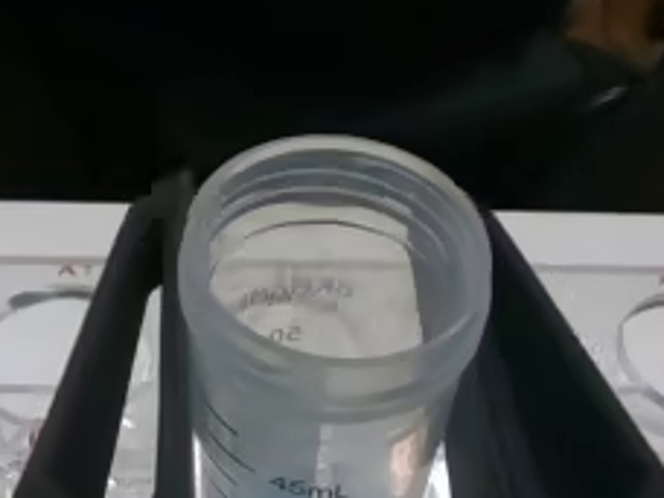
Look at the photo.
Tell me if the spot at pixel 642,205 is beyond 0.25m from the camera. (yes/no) Yes
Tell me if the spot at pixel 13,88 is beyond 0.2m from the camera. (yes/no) Yes
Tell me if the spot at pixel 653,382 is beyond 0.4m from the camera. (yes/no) No
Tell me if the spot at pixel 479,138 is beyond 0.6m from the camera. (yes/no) No
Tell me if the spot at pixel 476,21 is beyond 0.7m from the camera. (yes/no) No
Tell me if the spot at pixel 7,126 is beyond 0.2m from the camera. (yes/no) Yes
